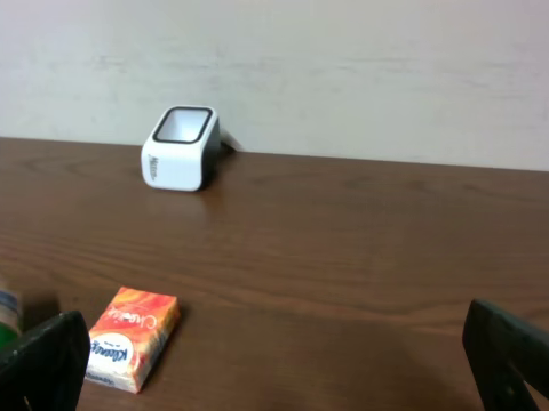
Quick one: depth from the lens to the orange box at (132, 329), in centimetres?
27.3
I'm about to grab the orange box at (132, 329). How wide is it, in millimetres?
52
